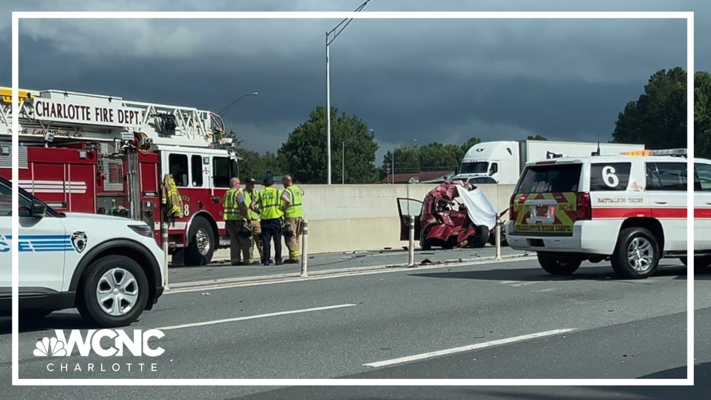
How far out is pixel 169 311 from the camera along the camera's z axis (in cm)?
1071

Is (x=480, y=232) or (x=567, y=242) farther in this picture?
(x=480, y=232)

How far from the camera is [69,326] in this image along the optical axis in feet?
30.7

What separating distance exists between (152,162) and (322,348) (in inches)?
444

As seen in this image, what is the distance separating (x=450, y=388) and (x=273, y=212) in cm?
1081

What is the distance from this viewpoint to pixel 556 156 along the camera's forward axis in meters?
15.0

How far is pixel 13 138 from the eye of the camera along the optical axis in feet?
22.8

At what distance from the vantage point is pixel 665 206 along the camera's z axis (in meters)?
13.2

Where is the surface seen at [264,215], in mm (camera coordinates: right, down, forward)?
(-1858, 323, 17219)

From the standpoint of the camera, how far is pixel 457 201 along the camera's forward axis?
2236 cm

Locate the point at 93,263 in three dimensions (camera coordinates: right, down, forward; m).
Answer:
(-2.82, 0.68, 9.01)

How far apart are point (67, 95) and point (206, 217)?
429 cm

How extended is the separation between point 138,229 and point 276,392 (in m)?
3.60

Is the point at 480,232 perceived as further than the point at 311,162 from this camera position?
No

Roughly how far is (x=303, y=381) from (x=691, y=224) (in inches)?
252

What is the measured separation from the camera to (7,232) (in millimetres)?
8219

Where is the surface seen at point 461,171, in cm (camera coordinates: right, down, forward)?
(510, -136, 4019)

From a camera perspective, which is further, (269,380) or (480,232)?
(480,232)

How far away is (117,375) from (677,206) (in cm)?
950

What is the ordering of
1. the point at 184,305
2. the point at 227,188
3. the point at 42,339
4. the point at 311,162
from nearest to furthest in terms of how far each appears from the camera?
the point at 42,339 → the point at 184,305 → the point at 227,188 → the point at 311,162

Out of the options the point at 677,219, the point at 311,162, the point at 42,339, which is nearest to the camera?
the point at 42,339

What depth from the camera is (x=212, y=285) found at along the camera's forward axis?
1368 cm

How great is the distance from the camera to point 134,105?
19688 millimetres
